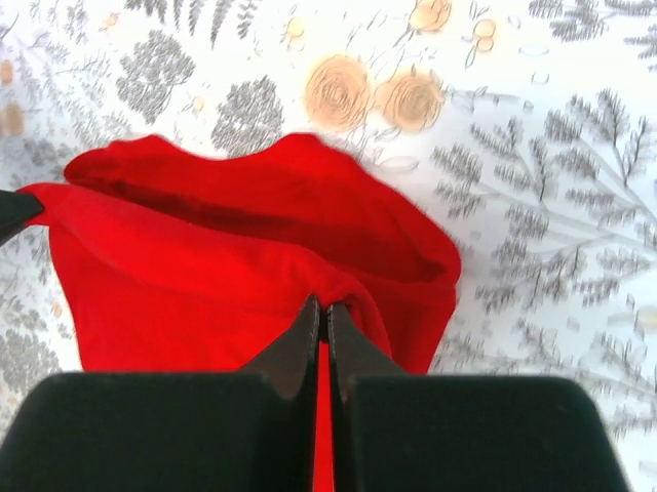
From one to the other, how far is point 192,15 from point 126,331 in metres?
0.22

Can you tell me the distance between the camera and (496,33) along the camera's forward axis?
0.565 feet

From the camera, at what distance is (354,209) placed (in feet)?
0.70

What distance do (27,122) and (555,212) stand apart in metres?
0.41

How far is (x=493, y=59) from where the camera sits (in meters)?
0.17

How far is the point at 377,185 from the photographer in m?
0.21

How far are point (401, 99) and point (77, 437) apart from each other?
0.20m

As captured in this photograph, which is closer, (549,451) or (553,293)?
(549,451)

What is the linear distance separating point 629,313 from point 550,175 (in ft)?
0.22

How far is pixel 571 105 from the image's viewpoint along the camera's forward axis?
165 mm

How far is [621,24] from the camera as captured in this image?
0.501 ft

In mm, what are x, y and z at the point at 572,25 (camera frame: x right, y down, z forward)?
(98, -90, 160)

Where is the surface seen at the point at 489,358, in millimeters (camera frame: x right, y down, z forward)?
(80, 54, 200)

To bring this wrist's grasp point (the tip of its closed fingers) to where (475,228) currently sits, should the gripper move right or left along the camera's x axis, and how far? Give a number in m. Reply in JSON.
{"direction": "right", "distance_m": 0.071}

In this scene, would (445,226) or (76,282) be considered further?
(76,282)

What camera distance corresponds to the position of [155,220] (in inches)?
8.88

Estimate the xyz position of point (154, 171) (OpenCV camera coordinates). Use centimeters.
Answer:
(-11.8, -5.3, 27.1)

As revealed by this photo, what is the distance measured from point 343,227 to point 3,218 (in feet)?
0.68

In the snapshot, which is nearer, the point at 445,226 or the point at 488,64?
the point at 488,64

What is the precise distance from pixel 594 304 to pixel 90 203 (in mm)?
269

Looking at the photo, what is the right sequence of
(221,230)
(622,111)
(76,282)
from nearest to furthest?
(622,111)
(221,230)
(76,282)

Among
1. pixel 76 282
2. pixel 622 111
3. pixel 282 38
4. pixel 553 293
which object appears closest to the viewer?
pixel 622 111

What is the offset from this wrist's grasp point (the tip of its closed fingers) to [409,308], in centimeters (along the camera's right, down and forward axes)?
(4.1, 0.9, 5.0)

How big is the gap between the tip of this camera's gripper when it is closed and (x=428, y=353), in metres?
0.08

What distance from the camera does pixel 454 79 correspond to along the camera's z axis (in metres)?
0.18

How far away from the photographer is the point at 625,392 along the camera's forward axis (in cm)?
17.5

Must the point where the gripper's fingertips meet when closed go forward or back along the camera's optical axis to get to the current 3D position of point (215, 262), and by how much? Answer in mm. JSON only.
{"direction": "forward", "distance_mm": 57}
